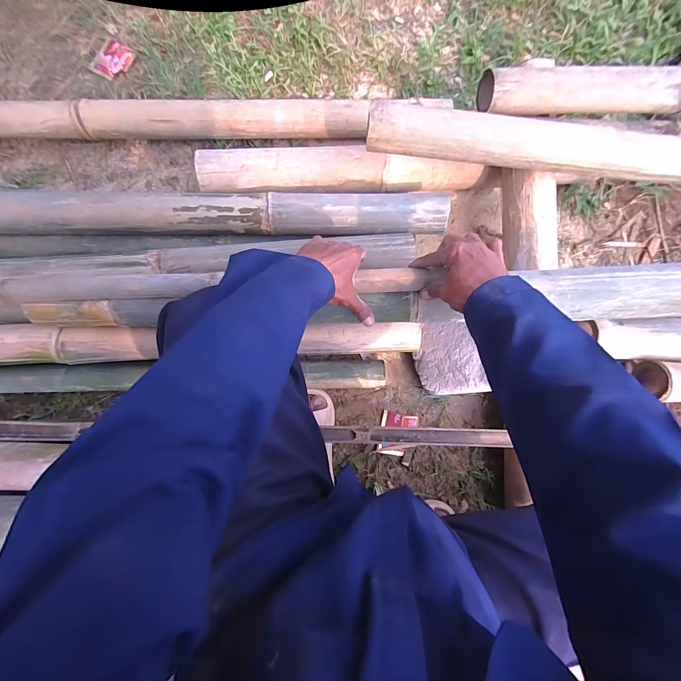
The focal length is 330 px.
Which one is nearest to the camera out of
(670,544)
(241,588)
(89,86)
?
(670,544)

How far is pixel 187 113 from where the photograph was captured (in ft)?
2.144

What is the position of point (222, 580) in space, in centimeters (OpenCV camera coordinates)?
(-11.4, 23.3, 32.1)

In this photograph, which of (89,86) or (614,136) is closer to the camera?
(614,136)

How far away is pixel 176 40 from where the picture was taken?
2.346 feet

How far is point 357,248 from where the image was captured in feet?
1.504

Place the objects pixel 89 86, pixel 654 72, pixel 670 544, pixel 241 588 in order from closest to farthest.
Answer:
1. pixel 670 544
2. pixel 241 588
3. pixel 654 72
4. pixel 89 86

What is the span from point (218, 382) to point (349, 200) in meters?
0.441

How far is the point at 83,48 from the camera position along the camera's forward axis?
27.89 inches

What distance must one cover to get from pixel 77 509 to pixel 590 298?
58.2 centimetres

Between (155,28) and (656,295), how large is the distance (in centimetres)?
107.0

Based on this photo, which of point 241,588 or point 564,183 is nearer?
point 241,588

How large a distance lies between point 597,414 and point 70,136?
0.947 m

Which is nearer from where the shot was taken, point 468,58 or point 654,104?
point 654,104

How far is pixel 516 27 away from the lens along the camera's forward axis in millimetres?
787

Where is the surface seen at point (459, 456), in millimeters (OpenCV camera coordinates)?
(247, 241, 689)

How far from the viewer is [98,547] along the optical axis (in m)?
0.152

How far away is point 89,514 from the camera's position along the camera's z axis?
0.161 meters

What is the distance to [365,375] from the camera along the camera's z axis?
64.5 cm

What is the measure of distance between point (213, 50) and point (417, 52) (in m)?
0.449

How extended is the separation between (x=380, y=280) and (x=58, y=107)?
0.724m

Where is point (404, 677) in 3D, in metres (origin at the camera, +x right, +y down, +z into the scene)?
(0.038, 0.199, 0.195)

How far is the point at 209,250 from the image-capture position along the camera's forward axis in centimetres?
58.7
